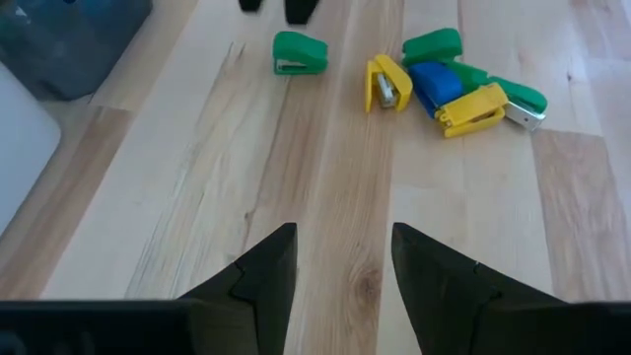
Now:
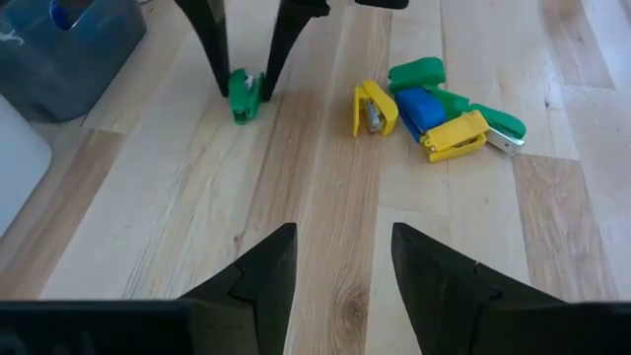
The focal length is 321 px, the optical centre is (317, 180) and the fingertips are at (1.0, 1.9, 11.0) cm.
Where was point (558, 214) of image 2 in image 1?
[579, 191]
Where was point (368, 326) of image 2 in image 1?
[381, 303]
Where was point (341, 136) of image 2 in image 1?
[353, 112]
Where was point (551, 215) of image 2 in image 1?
[572, 192]
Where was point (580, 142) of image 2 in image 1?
[604, 117]
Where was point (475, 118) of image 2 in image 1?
[493, 92]
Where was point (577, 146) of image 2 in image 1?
[600, 121]
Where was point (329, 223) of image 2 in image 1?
[341, 201]
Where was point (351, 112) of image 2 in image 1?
[363, 88]
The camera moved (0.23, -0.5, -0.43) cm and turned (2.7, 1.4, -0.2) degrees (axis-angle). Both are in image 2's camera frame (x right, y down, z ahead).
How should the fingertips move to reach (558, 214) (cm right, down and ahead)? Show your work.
Same point in image 1: (579, 191)
Lens distortion: small
Corrected for the turn = (579, 191) rotated by (-2.7, -1.4, 0.2) degrees = (567, 207)
Parallax in x = 567 − 558 = 9 px, too small to triangulate
Depth ≈ 19.4 cm
Right of the camera ≈ 14.8 cm
Down from the camera ≈ 2.1 cm
Offset = (right, down, depth) − fingertips = (14.8, 2.1, 19.4) − (1.0, 1.9, 11.0) = (13.8, 0.2, 8.4) cm
Between the fingers? no
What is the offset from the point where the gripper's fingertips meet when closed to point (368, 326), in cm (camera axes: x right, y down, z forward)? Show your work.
Same point in image 1: (381, 303)
Lens distortion: small
Corrected for the turn = (381, 303) rotated by (-2.7, -1.4, 0.2) degrees = (374, 320)
Parallax in x = 374 − 368 = 6 px, too small to triangulate
Depth ≈ 16.3 cm
Right of the camera = (x − centre x) × depth ÷ focal length = (368 − 317) × 16.3 ÷ 321 = 2.6 cm
Down from the camera = (y − centre y) × depth ÷ focal length = (326 − 180) × 16.3 ÷ 321 = 7.4 cm
Offset = (right, down, depth) − fingertips = (2.6, 7.4, 16.3) − (1.0, 1.9, 11.0) = (1.6, 5.5, 5.3) cm
Between the fingers? no
